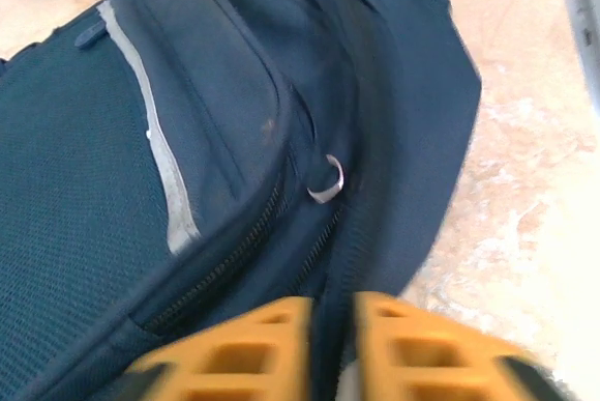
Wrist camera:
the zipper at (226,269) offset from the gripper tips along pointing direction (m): 0.028
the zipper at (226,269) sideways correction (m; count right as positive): -0.032
